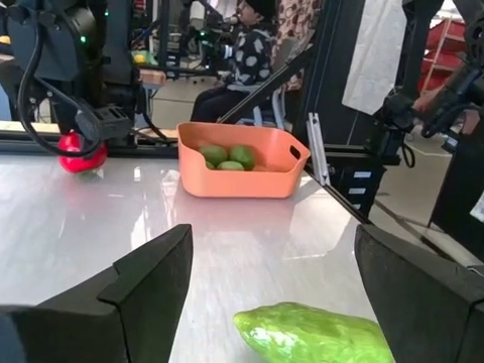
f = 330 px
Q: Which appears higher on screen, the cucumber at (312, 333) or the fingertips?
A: The fingertips.
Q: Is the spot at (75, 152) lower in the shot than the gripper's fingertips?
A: No.
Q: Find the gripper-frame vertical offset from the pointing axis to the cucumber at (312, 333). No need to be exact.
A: Down: 13 centimetres.
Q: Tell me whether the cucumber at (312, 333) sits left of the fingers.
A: No.
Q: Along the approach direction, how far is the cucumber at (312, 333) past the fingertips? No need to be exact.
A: 9 centimetres.
